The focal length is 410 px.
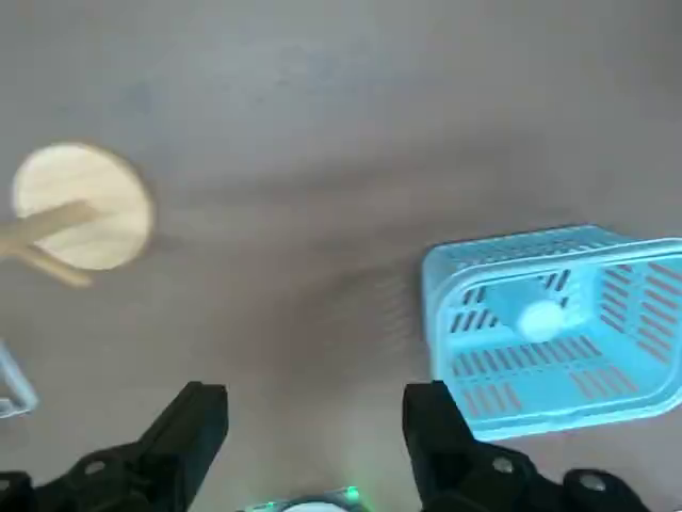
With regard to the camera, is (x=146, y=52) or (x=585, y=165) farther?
(x=585, y=165)

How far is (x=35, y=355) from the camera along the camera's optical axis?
54.3cm

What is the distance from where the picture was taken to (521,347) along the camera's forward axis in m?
0.552

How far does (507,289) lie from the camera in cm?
51.4

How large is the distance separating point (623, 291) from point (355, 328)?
13.18 inches

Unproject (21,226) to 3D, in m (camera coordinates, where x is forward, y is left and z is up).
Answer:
(0.372, 0.293, 0.031)

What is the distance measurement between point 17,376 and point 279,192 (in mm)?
439

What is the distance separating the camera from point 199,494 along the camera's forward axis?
64.4 centimetres

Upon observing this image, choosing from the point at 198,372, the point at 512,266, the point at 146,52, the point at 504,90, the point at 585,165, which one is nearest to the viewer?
the point at 512,266

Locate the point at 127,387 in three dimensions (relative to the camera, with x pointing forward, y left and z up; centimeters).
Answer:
(56.8, 30.1, -17.7)

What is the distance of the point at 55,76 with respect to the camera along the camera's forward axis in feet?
1.410

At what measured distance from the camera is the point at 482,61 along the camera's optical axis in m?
0.448

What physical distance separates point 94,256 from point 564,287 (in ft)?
1.961

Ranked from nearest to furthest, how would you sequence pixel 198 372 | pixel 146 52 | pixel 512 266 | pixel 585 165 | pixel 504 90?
pixel 512 266, pixel 146 52, pixel 504 90, pixel 585 165, pixel 198 372

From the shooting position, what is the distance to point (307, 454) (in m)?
0.628

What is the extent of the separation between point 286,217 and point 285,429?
0.322 m

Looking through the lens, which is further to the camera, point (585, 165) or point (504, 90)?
point (585, 165)

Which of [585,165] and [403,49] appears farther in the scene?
[585,165]

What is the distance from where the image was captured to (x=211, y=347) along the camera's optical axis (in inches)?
21.77

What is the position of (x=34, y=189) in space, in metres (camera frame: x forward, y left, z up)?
(0.455, 0.345, 0.079)

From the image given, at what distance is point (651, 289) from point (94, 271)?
0.654 meters

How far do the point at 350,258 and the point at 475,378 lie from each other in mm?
216

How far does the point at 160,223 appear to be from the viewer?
0.490 m
